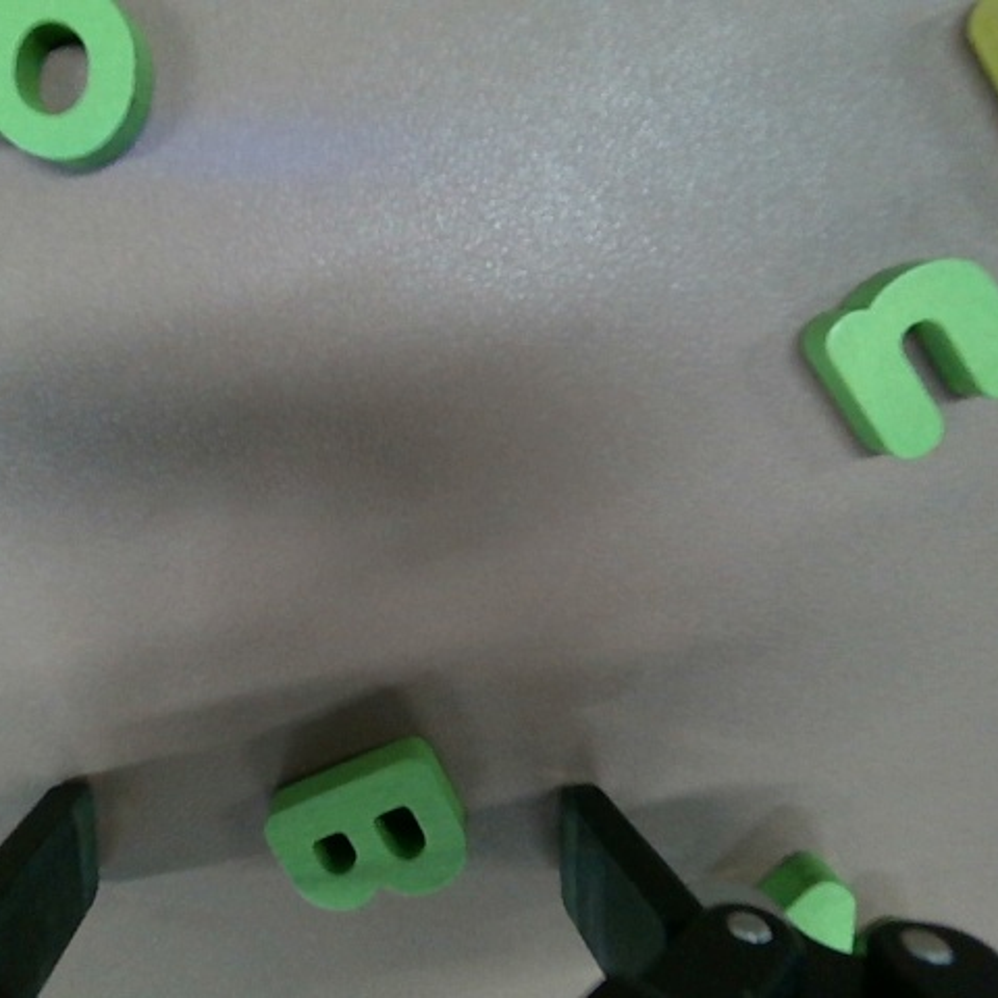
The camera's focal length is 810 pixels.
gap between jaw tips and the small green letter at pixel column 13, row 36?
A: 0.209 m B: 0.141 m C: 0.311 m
B
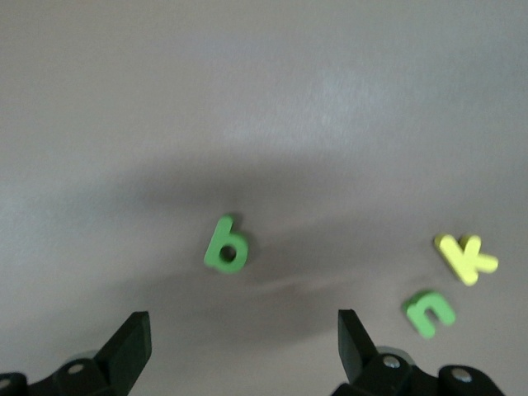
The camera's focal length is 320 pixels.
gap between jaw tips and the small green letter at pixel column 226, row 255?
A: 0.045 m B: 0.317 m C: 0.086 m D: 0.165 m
A
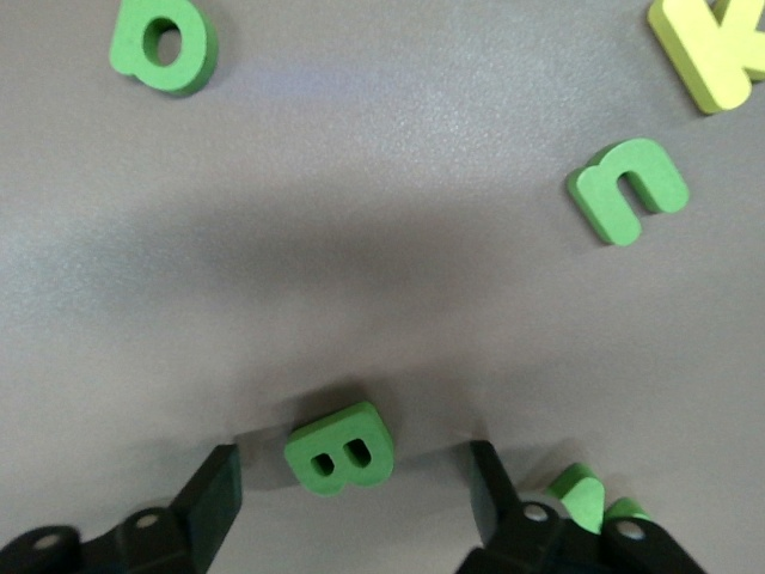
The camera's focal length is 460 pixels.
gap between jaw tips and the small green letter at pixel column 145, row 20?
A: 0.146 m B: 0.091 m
A
